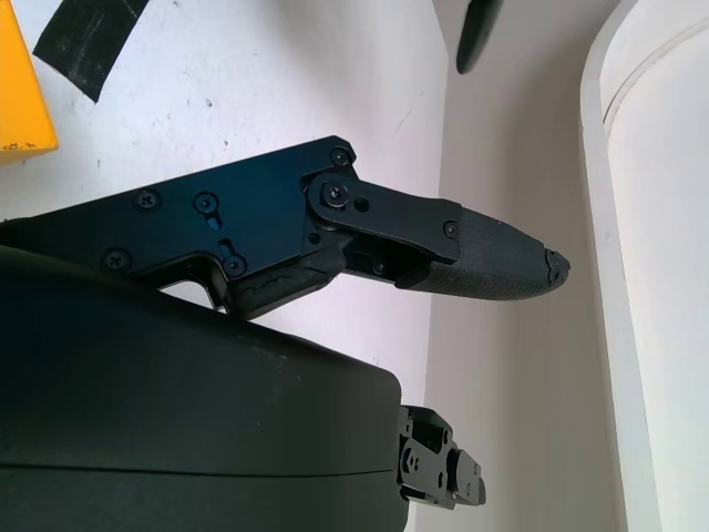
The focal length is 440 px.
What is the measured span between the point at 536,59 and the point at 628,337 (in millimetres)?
570

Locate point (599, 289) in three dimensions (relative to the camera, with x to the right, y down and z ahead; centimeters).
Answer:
(34.0, 3.2, 62.4)

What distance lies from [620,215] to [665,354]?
256 mm

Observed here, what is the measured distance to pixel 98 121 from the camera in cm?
20.4

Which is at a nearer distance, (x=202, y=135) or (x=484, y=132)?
(x=202, y=135)

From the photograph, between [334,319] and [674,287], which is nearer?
[334,319]

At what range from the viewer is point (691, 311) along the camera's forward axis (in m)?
0.669

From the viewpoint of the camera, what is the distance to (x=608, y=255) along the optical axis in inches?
25.00

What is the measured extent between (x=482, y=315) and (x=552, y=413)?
174 mm

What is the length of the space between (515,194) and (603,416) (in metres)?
0.390

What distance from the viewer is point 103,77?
20.7cm

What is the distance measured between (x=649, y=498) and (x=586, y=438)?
0.103 meters

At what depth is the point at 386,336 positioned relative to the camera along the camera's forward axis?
50.9cm

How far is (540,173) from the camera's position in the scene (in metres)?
0.788

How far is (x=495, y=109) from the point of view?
0.845 m

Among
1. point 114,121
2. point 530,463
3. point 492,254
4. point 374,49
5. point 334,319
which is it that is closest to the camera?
point 492,254

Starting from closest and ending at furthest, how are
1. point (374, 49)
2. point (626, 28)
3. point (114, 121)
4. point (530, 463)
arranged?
point (114, 121), point (374, 49), point (530, 463), point (626, 28)

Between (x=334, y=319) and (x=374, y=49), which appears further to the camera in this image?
(x=374, y=49)

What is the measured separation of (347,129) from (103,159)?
10.76 inches

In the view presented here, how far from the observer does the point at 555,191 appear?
2.518 feet

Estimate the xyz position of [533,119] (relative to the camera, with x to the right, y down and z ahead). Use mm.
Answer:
(324, -283, 828)

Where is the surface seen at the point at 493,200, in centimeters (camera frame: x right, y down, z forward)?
(23.6, -12.3, 79.3)

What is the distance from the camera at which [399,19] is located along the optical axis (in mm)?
600
